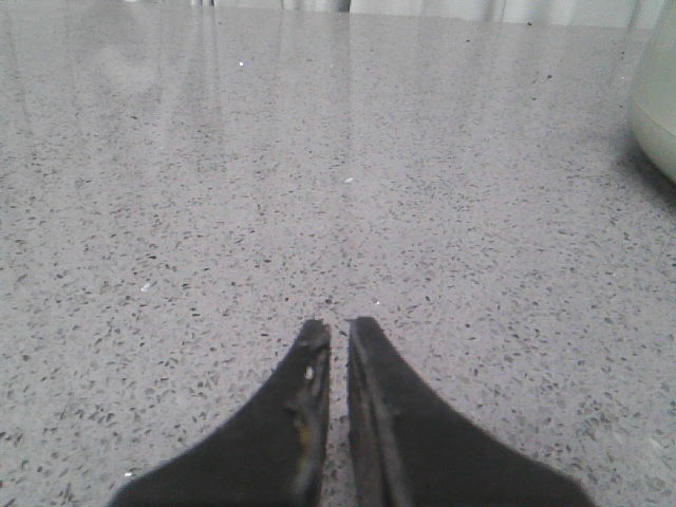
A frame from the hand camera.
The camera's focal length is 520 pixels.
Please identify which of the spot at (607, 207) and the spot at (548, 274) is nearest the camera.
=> the spot at (548, 274)
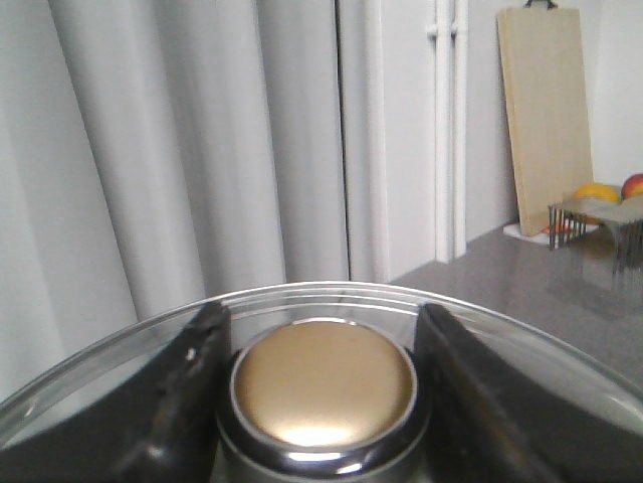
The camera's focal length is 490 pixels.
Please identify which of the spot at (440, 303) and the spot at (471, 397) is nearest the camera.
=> the spot at (471, 397)
